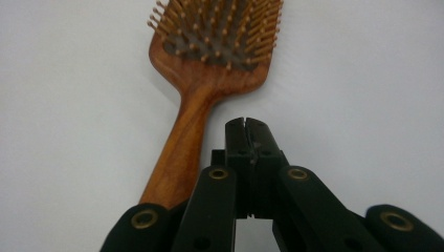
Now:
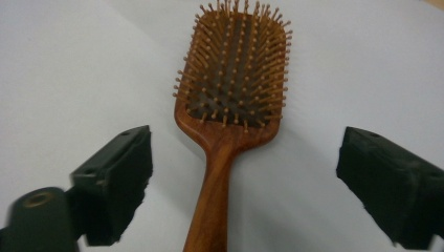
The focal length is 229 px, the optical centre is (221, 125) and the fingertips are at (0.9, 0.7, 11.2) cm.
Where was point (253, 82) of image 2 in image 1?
[239, 21]
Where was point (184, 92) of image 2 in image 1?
[164, 27]
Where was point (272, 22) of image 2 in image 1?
out of view
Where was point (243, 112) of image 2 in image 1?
[227, 53]
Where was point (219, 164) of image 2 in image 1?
[195, 104]
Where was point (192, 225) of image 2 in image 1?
[156, 167]
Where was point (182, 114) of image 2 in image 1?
[158, 50]
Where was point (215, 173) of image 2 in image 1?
[189, 113]
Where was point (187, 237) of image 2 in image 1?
[150, 179]
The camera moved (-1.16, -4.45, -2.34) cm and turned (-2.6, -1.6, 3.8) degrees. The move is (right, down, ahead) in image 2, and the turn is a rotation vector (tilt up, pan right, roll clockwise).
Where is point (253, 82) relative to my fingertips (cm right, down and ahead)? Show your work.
Match in image 1: (239, 21)
Lens distortion: small
Corrected for the turn = (239, 21) rotated by (2.6, 1.6, -3.8) degrees = (238, 7)
Shift in y = 7 − 82 = -75 px
Pixels from centre = 7 − 125 = -118 px
Depth = (focal length × move down − pixels from centre × move ahead) ÷ shift = (229 × (-4.45) − (-118) × (-2.34)) ÷ (-75) = (-1019.05 − 276.12) ÷ (-75) = -1295.17 ÷ (-75) = 17.3 cm
Right of the camera = (x − centre x) × depth ÷ focal length = (253 − 221) × 17.3 ÷ 229 = 2.4 cm
Down from the camera = (y − centre y) × depth ÷ focal length = (82 − 125) × 17.3 ÷ 229 = -3.2 cm
From the fingertips = (right, down, depth) − fingertips = (2.4, -3.2, 17.3) − (0.9, 0.7, 11.2) = (1.5, -3.9, 6.1) cm
Between the fingers? no
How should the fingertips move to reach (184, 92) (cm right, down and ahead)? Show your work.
Match in image 1: (164, 27)
Lens distortion: small
Corrected for the turn = (164, 27) rotated by (2.6, 1.6, -3.8) degrees = (163, 19)
Shift in y = 19 − 92 = -73 px
Pixels from centre = 19 − 125 = -106 px
Depth = (focal length × move down − pixels from centre × move ahead) ÷ shift = (229 × (-4.45) − (-106) × (-2.34)) ÷ (-73) = (-1019.05 − 248.04) ÷ (-73) = -1267.09 ÷ (-73) = 17.4 cm
Right of the camera = (x − centre x) × depth ÷ focal length = (184 − 221) × 17.4 ÷ 229 = -2.8 cm
Down from the camera = (y − centre y) × depth ÷ focal length = (92 − 125) × 17.4 ÷ 229 = -2.5 cm
From the fingertips = (right, down, depth) − fingertips = (-2.8, -2.5, 17.4) − (0.9, 0.7, 11.2) = (-3.7, -3.2, 6.2) cm
Between the fingers? no
